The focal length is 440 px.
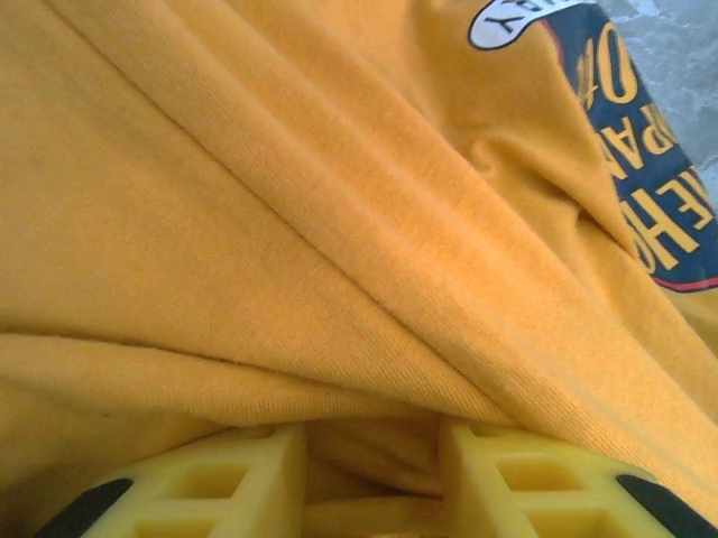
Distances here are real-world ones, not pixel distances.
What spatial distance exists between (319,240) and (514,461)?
0.047 meters

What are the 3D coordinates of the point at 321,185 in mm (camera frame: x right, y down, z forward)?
(-7, -14, 72)

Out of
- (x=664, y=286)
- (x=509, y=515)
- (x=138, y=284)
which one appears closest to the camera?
(x=509, y=515)

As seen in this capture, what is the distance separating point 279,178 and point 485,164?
0.254 ft

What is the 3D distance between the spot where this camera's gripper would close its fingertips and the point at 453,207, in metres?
0.051

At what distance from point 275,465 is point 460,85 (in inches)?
4.94

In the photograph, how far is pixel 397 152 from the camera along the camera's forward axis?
0.327ft

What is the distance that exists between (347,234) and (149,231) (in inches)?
1.40

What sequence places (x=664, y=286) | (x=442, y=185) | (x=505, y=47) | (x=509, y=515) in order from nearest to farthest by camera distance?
(x=509, y=515) → (x=442, y=185) → (x=505, y=47) → (x=664, y=286)

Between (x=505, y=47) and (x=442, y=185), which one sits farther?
(x=505, y=47)

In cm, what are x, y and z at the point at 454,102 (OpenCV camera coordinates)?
(2.9, -5.4, 14.3)

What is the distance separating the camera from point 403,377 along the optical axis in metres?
0.070

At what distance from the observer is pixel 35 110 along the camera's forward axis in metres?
0.081

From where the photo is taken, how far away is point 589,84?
0.177m

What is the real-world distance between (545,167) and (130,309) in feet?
0.368

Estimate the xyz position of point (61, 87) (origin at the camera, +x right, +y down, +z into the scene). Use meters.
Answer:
(-0.057, -0.034, 0.082)

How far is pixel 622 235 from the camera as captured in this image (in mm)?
129

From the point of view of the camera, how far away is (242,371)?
7.2cm

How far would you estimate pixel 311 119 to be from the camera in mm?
83

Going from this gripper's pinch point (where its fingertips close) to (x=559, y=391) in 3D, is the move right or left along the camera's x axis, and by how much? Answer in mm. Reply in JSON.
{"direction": "right", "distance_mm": 30}

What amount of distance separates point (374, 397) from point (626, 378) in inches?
2.11

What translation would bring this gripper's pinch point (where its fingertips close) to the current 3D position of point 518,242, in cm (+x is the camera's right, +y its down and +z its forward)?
(3.2, -4.1, 0.2)

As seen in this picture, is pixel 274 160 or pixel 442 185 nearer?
pixel 274 160

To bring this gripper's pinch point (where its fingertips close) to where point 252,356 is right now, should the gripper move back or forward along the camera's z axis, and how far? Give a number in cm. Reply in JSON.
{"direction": "back", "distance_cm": 2.2}

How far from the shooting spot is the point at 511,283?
0.087 meters

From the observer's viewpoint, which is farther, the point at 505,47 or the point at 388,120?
the point at 505,47

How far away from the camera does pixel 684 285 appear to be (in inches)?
6.36
